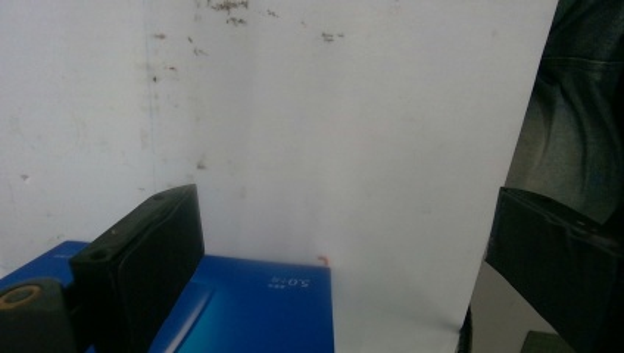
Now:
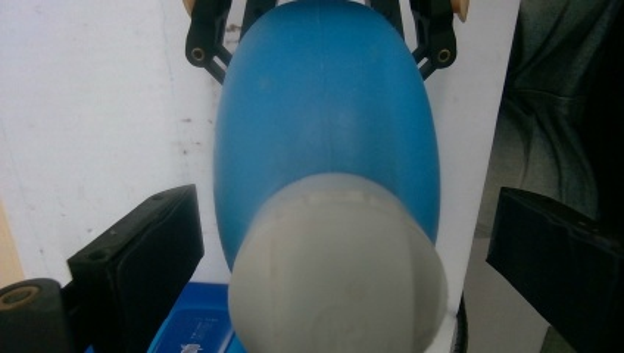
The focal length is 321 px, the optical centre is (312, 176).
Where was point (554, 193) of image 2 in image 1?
[576, 172]
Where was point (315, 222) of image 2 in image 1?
moved
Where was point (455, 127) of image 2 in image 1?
[490, 68]
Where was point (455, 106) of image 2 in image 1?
[493, 42]
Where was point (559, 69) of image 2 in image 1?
[594, 30]
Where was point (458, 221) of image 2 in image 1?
[482, 187]
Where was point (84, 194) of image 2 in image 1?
[19, 128]
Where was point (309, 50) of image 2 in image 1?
out of view
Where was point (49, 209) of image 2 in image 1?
out of view
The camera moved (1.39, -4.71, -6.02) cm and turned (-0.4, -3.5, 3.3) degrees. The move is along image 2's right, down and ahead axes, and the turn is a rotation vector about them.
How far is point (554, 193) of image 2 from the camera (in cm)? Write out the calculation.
Match in image 1: (576, 172)
Lens distortion: small
Corrected for the turn = (576, 172) rotated by (0.4, 3.5, -3.3) degrees = (610, 153)
Disparity in x = 610 - 554 = 56 px
Pixels from centre = 610 - 312 = 298 px
Depth = (focal length · move right - pixels from centre · move ahead) / disparity = (321 · 1.39 - 298 · (-6.02)) / 56 = (446.19 - (-1793.96)) / 56 = 2240.15 / 56 = 40.0 cm
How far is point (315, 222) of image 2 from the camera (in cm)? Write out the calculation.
Match in image 1: it moved, so can't triangulate
Estimated depth ≈ 4.0 cm
